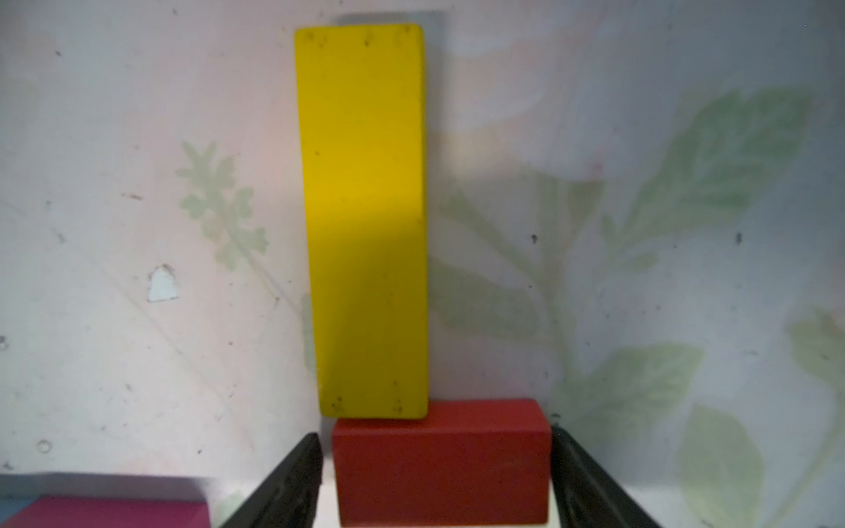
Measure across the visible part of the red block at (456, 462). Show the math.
True size: about 5.8 cm
Edges: (334, 465), (550, 461)
Size in pixels = sqrt((550 - 334)^2 + (465 - 461)^2) = 216 px
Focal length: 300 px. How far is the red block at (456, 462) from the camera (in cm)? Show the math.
Distance = focal length * true size / size in pixels = 300 * 5.8 / 216 = 8.1 cm
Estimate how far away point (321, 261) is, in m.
0.076
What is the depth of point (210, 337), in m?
0.095
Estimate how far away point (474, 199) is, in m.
0.085
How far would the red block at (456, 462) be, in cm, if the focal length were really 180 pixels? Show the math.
Distance = focal length * true size / size in pixels = 180 * 5.8 / 216 = 4.8 cm
